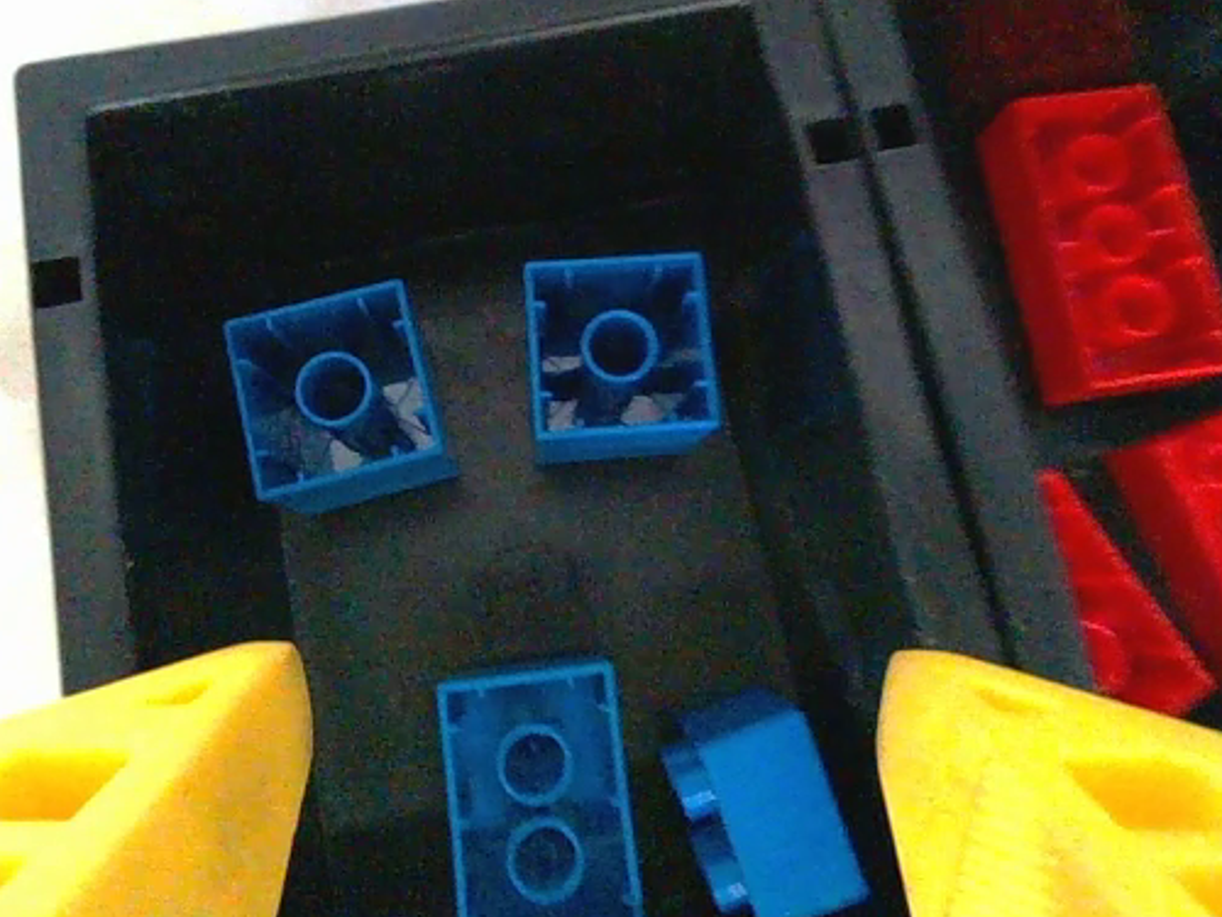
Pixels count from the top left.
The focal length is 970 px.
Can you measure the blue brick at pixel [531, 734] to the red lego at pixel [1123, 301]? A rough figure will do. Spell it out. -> six inches
